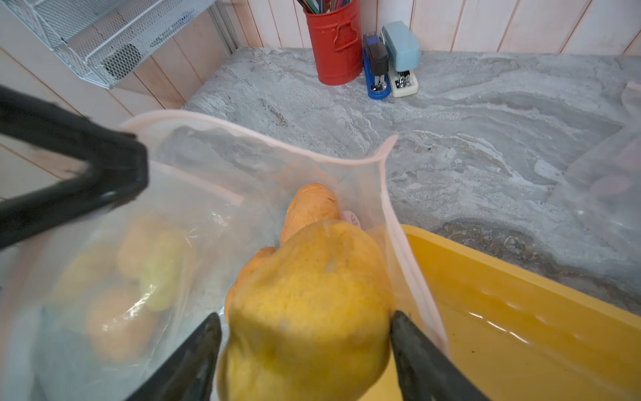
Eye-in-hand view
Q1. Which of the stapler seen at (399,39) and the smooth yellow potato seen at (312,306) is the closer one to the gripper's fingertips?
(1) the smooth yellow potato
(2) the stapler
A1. 1

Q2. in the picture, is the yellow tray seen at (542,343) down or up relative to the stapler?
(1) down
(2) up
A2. 1

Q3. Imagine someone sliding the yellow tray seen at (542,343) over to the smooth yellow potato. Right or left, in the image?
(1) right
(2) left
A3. 2

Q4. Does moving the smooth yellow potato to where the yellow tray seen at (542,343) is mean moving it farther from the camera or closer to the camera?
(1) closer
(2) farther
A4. 2

